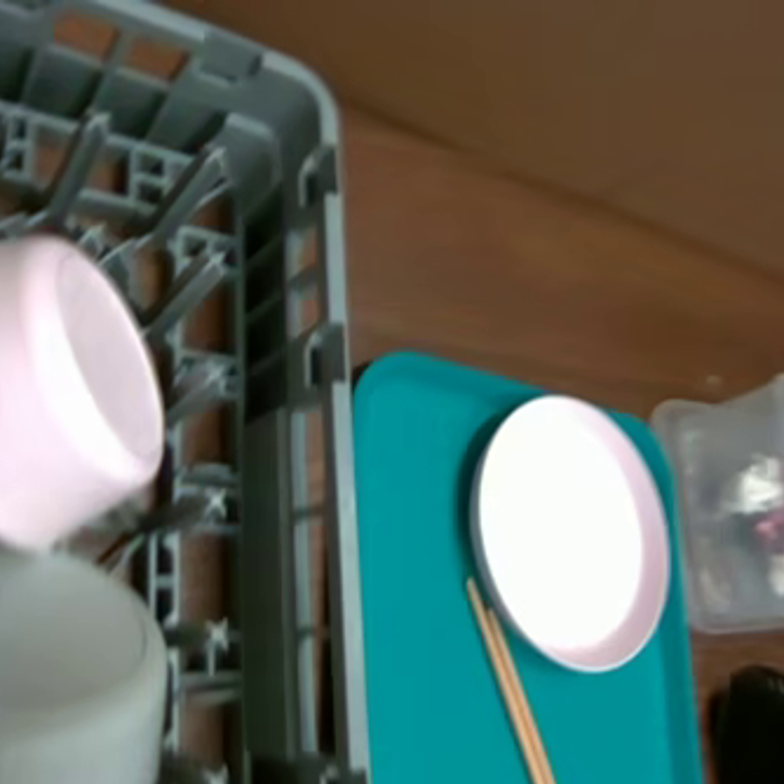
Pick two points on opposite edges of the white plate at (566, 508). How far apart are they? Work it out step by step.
Real size ≈ 18.2 cm
Edge pixels: (570, 400), (570, 667)
Size in pixels = 667 - 400 = 267 px
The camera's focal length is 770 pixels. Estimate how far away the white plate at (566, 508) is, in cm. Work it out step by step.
Depth = focal length × real size / size in pixels = 770 × 18.2 / 267 = 52.5 cm
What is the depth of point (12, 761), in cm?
20.8
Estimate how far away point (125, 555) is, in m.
0.353
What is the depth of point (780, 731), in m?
0.083
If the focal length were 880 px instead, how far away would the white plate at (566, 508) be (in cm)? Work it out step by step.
Depth = focal length × real size / size in pixels = 880 × 18.2 / 267 = 60.0 cm
